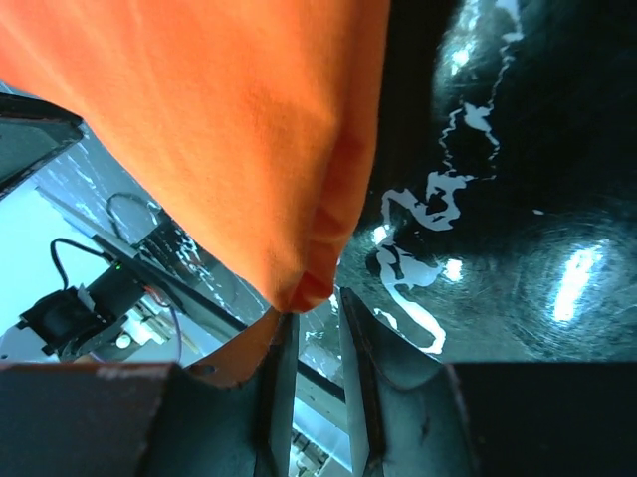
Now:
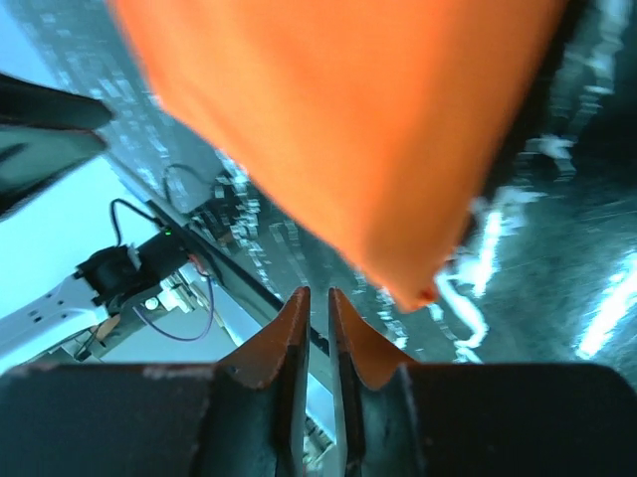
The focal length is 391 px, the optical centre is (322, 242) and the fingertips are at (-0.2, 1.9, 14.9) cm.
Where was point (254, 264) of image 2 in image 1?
[209, 289]
